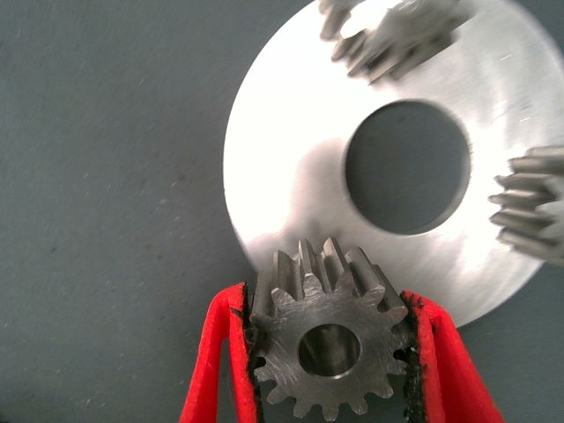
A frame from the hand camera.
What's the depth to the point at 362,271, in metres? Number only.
0.086
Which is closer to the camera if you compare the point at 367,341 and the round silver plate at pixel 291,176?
point at 367,341
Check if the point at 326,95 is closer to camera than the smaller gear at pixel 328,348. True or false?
false
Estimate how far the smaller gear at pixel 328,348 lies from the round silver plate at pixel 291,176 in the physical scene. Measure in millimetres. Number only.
66
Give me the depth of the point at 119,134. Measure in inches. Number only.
5.1
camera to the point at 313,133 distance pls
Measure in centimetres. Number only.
12.8
